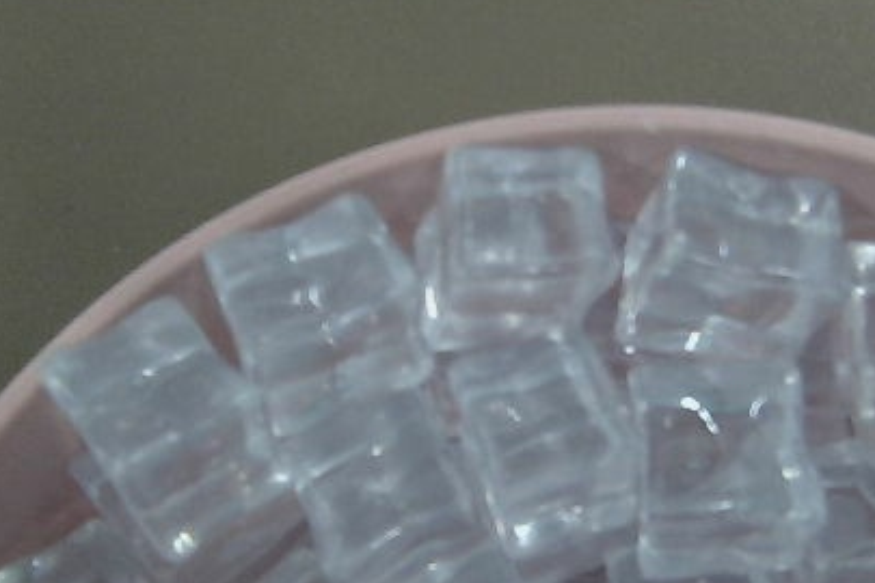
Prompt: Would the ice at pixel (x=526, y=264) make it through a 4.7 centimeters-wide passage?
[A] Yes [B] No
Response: A

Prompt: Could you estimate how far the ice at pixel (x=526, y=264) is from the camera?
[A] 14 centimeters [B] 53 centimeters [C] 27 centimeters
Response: A

